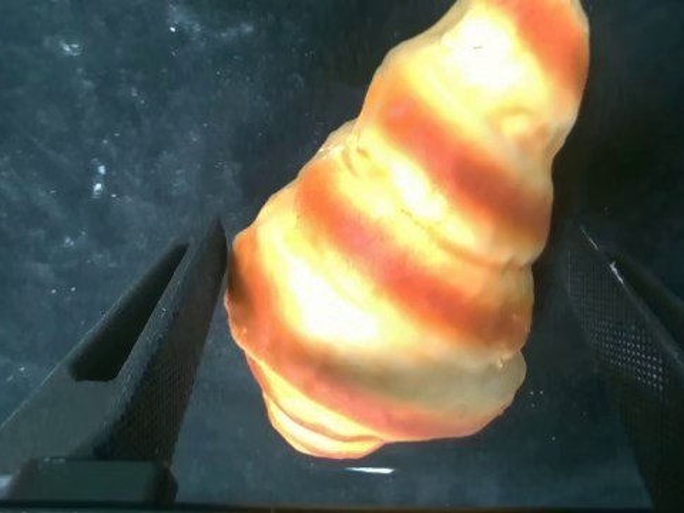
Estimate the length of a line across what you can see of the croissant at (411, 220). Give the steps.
True size ≈ 6.2 cm
Edges: (276, 193), (543, 248)
Size in pixels = √((543 - 276)² + (248 - 193)²) = 273 px
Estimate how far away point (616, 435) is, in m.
0.168
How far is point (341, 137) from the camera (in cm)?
10.3
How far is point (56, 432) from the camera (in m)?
0.070
